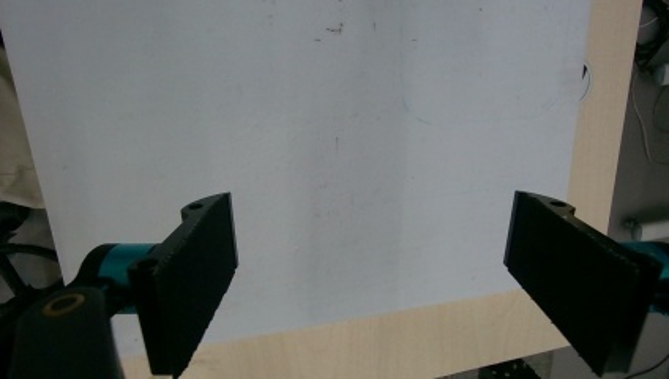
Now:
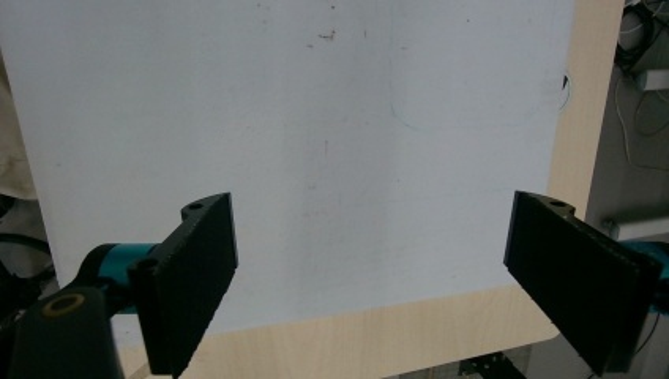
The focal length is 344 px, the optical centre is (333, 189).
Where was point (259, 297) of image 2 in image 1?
[270, 302]
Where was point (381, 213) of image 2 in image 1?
[394, 213]
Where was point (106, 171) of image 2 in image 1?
[112, 173]
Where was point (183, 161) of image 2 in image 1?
[190, 162]
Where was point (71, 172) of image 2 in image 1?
[77, 175]
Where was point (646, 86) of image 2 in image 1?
[664, 80]
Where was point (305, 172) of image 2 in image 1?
[315, 171]
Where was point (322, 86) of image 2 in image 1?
[331, 81]
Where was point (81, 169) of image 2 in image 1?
[86, 172]
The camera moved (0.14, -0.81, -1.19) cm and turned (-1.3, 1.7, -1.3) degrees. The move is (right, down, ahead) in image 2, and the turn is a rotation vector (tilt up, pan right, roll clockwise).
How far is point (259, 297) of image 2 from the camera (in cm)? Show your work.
In image 1: (270, 302)
Lens distortion: small
Without the rotation = (270, 302) rotated by (1.3, -1.7, 1.3) degrees = (257, 292)
Shift in y = 292 - 297 = -5 px, too small to triangulate
Depth by eye ≈ 34.0 cm
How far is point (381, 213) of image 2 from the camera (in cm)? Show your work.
In image 1: (394, 213)
Lens distortion: small
Without the rotation = (394, 213) rotated by (1.3, -1.7, 1.3) degrees = (383, 206)
Shift in y = 206 - 213 = -7 px, too small to triangulate
Depth by eye ≈ 35.0 cm
